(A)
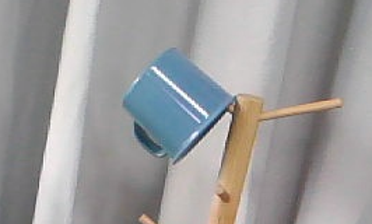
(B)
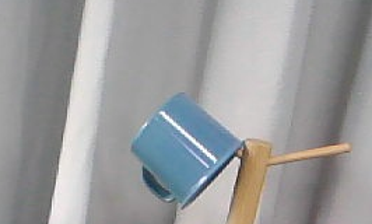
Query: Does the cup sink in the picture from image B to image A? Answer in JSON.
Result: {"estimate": "no"}
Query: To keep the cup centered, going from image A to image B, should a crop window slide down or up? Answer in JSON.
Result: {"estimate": "down"}
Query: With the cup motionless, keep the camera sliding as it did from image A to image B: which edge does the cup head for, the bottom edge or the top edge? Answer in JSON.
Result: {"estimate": "the bottom edge"}
